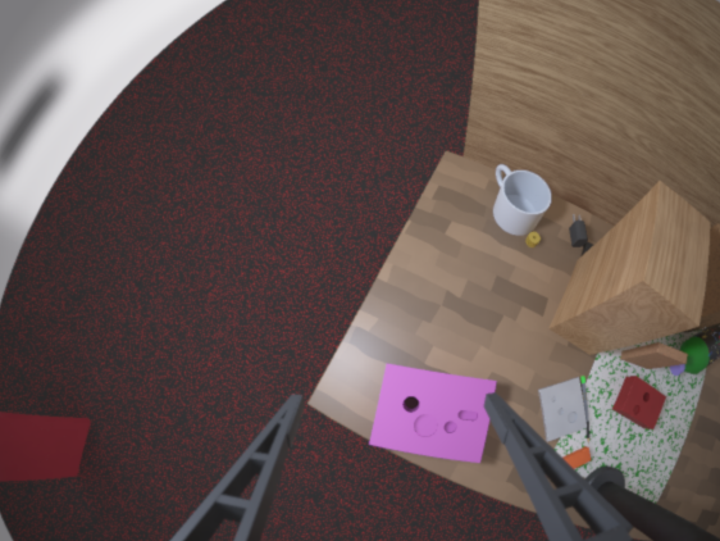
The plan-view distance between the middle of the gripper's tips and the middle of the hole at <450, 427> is 0.078 metres.
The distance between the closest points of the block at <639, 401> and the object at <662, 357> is 0.025 metres.
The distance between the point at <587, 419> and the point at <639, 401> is 0.101 metres.
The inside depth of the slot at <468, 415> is 0.009 metres.
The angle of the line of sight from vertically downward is 22 deg.
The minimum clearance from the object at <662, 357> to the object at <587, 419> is 0.083 metres.
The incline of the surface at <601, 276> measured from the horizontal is 90 deg.
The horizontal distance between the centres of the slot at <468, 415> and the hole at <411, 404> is 0.080 metres.
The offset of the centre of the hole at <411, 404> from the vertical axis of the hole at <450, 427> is 0.064 metres.
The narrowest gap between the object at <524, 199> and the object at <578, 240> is 0.063 metres.
